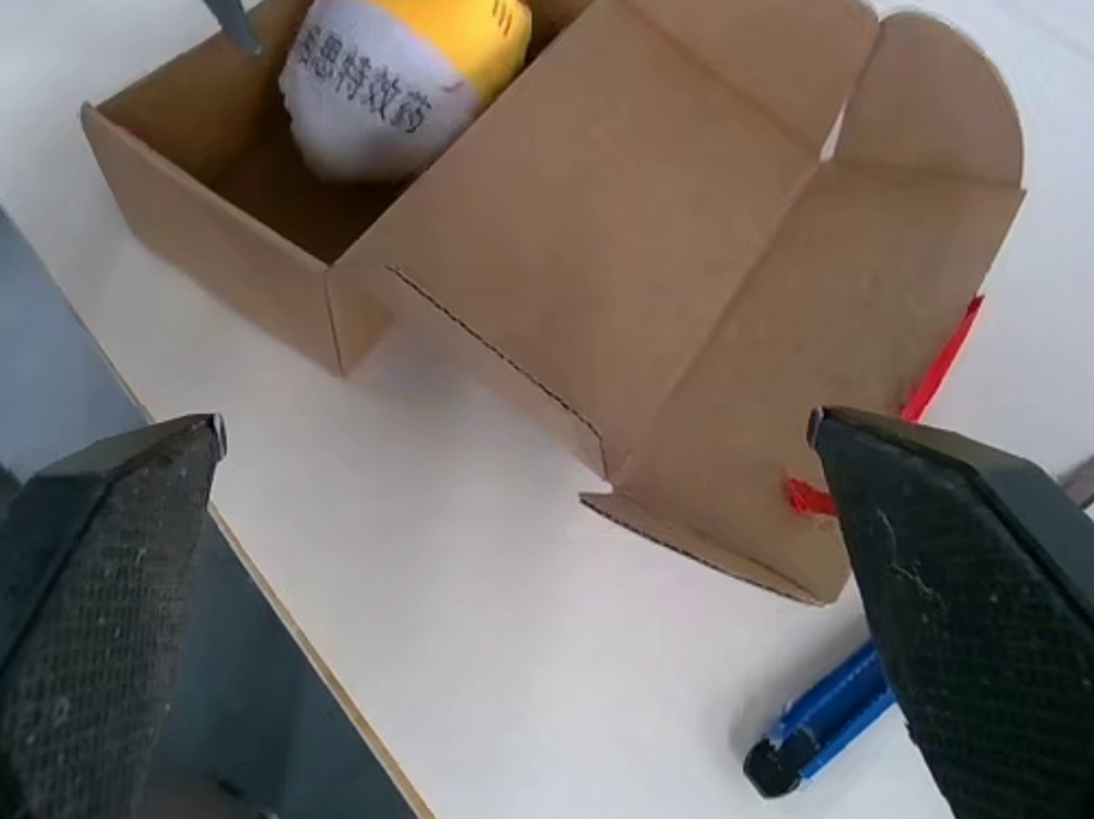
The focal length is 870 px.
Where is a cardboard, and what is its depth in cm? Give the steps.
Location: (639, 249)
Endpoints: (541, 59), (908, 390)
Span in pixels = sqrt((908 - 541)^2 + (390 - 59)^2) = 494 px
Real span: about 14.3 cm
Depth = focal length * real span / span in pixels = 870 * 14.3 / 494 = 25.2 cm
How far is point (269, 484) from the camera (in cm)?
25.7
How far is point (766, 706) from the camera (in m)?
0.228
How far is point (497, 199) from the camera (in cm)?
23.2
